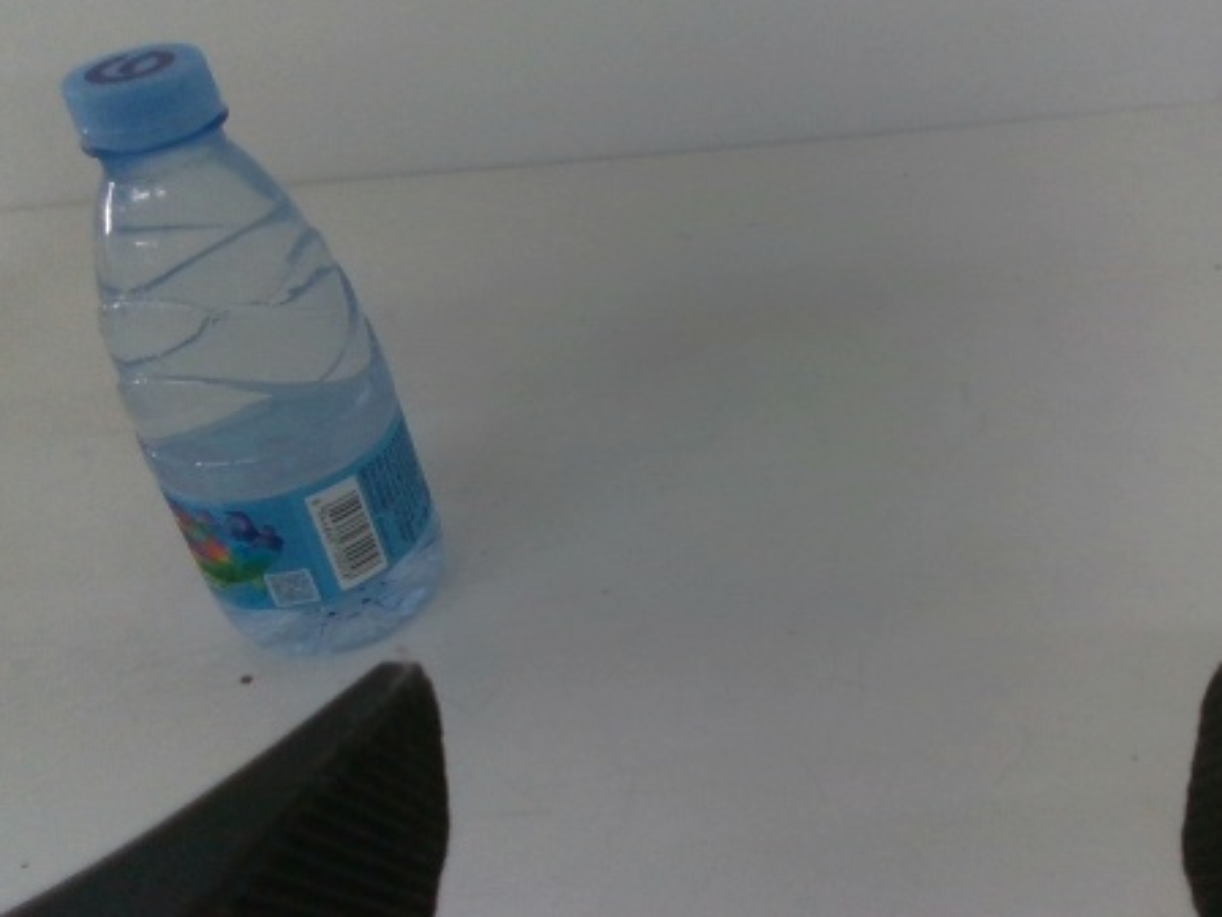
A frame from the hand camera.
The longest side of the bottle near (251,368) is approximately 6.5 inches.
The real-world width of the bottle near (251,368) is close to 2.4 inches.
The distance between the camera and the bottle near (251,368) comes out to 11.9 inches.
